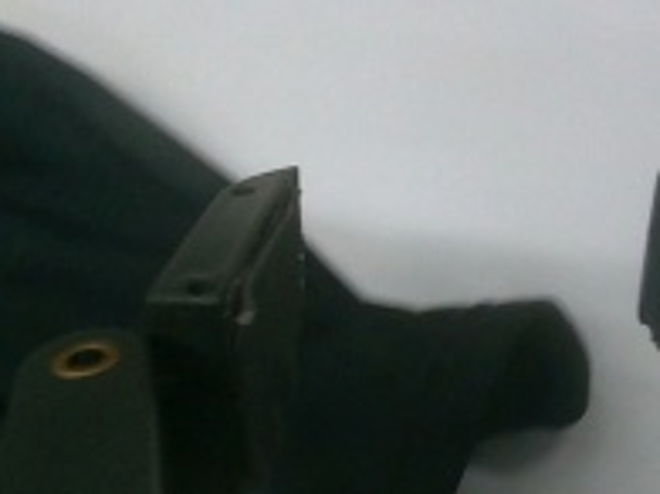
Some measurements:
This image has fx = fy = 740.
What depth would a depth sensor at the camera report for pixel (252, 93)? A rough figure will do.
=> 230 mm
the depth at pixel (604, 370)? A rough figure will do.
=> 175 mm
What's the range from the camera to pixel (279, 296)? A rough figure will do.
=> 92 mm
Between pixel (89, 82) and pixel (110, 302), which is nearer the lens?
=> pixel (110, 302)
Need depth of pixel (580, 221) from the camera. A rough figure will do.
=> 195 mm
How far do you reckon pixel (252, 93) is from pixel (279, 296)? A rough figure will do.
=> 149 mm
